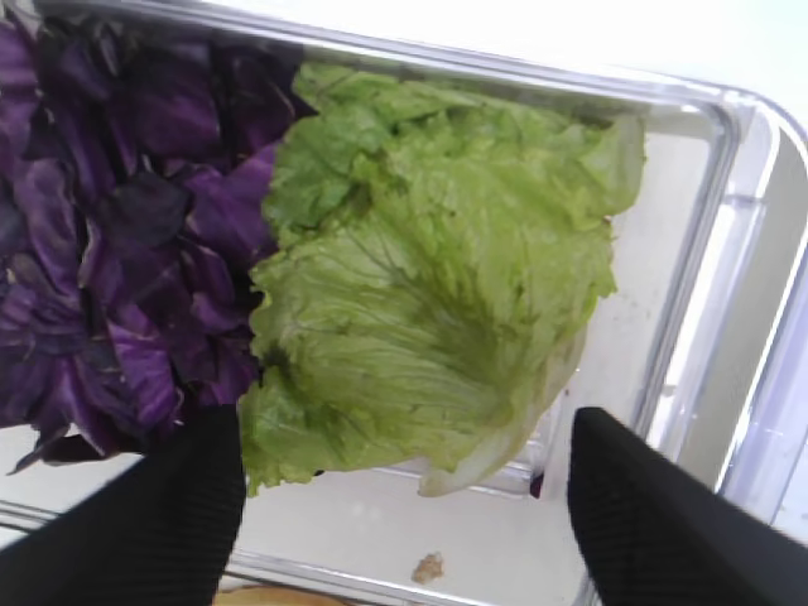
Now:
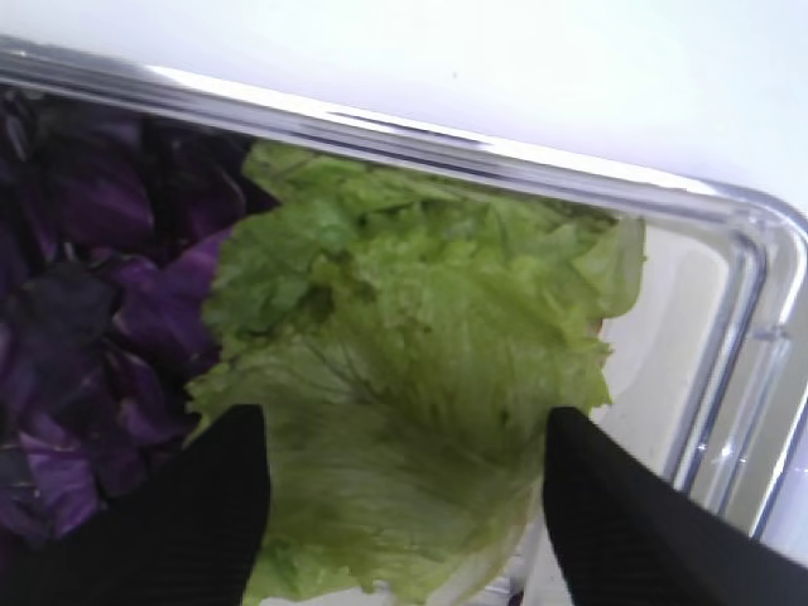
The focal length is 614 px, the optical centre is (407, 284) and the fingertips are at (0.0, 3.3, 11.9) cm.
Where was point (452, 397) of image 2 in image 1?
[474, 274]
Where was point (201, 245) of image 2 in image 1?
[258, 154]
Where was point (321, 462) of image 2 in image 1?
[363, 345]
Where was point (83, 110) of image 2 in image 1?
[163, 31]
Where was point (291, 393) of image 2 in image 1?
[337, 279]
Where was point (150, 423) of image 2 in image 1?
[218, 312]
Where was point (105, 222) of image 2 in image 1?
[179, 133]
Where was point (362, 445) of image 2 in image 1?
[399, 327]
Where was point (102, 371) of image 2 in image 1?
[179, 265]
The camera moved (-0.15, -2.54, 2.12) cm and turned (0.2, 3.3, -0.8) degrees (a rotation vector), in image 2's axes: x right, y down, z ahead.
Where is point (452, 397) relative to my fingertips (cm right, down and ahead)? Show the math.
In image 1: (474, 274)
Lens distortion: small
With the camera's turn undone = (474, 274) rotated by (-0.2, -3.3, 0.8) degrees = (439, 277)
Shift in y = 277 - 397 = -120 px
Pixels from centre = 277 - 284 = -7 px
Depth = (focal length * move down - pixels from centre * move ahead) / shift = (614 * (-2.54) - (-7) * 2.12) / (-120) = (-1559.56 - (-14.84)) / (-120) = -1544.72 / (-120) = 12.9 cm
Right of the camera = (x - centre x) * depth / focal length = (452 - 407) * 12.9 / 614 = 0.9 cm
Down from the camera = (y - centre y) * depth / focal length = (397 - 284) * 12.9 / 614 = 2.4 cm
From the fingertips = (right, down, depth) - fingertips = (0.9, 2.4, 12.9) - (0.0, 3.3, 11.9) = (0.9, -0.9, 1.0) cm
Between the fingers? maybe
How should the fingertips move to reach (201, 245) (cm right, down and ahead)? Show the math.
In image 1: (258, 154)
Lens distortion: small
With the camera's turn undone = (258, 154) rotated by (-0.2, -3.3, 0.8) degrees = (222, 152)
Shift in y = 152 - 245 = -93 px
Pixels from centre = 152 - 284 = -132 px
Depth = (focal length * move down - pixels from centre * move ahead) / shift = (614 * (-2.54) - (-132) * 2.12) / (-93) = (-1559.56 - (-279.84)) / (-93) = -1279.72 / (-93) = 13.8 cm
Right of the camera = (x - centre x) * depth / focal length = (201 - 407) * 13.8 / 614 = -4.6 cm
Down from the camera = (y - centre y) * depth / focal length = (245 - 284) * 13.8 / 614 = -0.9 cm
From the fingertips = (right, down, depth) - fingertips = (-4.6, -0.9, 13.8) - (0.0, 3.3, 11.9) = (-4.6, -4.2, 1.9) cm
Between the fingers? no
